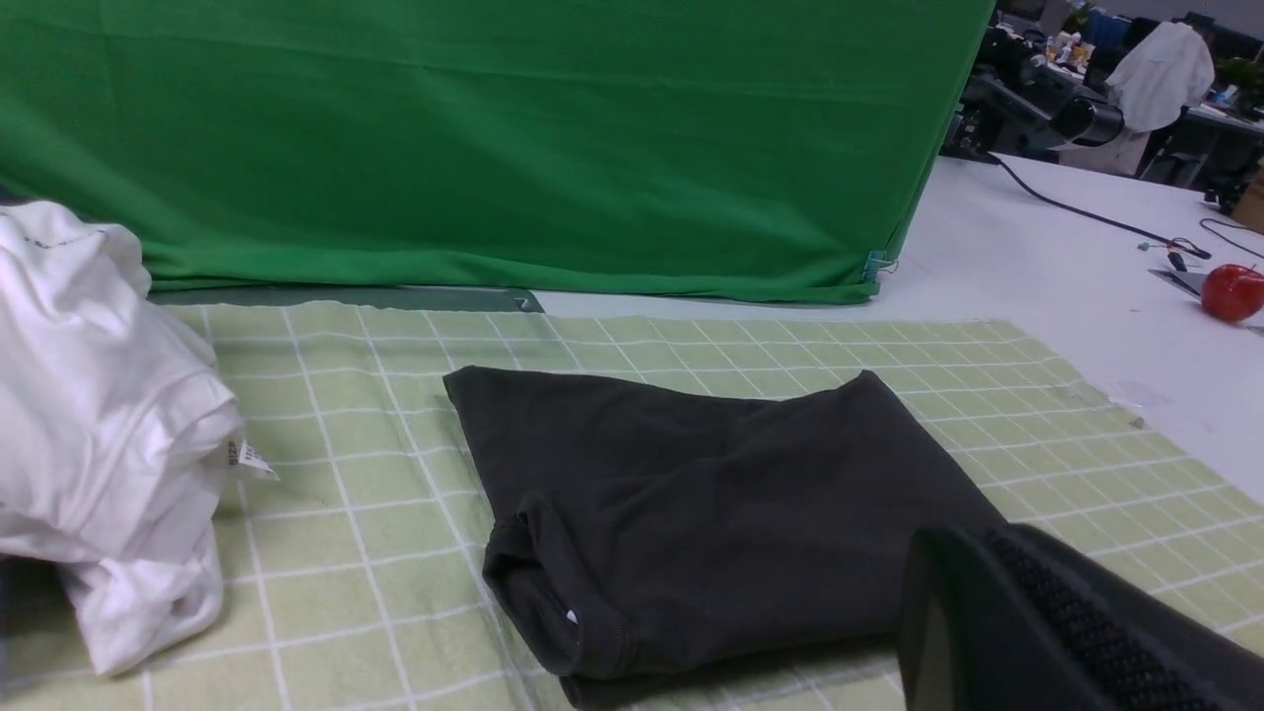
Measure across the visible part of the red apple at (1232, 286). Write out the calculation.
True size ≈ 8.0 cm
Opposite edges: (1232, 265), (1232, 322)
Size in pixels = 322 - 265 = 57 px
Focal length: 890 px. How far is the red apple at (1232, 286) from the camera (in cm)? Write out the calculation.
Depth = focal length · true size / size in pixels = 890 · 8.0 / 57 = 124.9 cm
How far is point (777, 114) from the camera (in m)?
0.753
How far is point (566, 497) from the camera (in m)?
0.452
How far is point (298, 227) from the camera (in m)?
0.624
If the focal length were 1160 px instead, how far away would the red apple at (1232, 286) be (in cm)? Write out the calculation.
Depth = focal length · true size / size in pixels = 1160 · 8.0 / 57 = 162.8 cm
